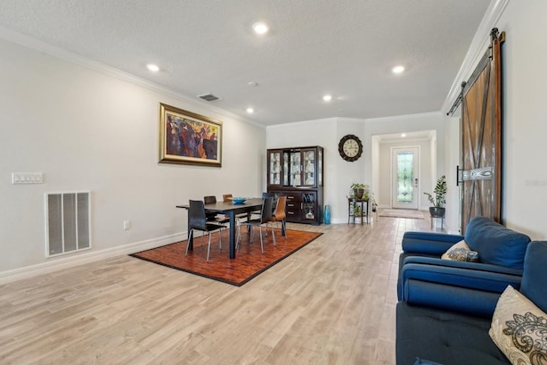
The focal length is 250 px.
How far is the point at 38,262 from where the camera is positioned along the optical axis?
2.89m

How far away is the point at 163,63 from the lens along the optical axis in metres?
3.41

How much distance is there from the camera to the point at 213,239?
4.59m

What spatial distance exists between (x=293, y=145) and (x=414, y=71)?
3.62m

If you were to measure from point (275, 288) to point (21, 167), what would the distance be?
3079mm

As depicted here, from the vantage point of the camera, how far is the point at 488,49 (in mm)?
2359

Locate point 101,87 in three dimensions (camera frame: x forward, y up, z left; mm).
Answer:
(3463, 1317, 2383)

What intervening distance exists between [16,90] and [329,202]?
5823mm

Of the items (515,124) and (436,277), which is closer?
(436,277)

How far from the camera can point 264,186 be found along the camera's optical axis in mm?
7179

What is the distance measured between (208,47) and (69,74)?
5.93 feet

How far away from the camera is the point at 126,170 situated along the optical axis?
378 cm

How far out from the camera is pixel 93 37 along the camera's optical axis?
9.08 feet

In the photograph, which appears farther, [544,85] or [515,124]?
[515,124]

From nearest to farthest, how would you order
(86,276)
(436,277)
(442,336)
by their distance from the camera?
1. (442,336)
2. (436,277)
3. (86,276)

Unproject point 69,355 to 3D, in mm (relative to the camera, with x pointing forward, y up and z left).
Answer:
(1587, -1098, 1298)

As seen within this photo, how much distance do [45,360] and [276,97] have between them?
448cm

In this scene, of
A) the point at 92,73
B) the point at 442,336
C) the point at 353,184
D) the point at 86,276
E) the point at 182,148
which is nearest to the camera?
the point at 442,336

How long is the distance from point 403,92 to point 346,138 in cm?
199

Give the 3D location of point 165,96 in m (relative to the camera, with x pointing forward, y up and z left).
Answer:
(4.34, 1.48, 1.87)

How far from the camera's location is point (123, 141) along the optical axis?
3741 millimetres

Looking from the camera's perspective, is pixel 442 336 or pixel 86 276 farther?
pixel 86 276

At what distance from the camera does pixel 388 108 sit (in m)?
5.46
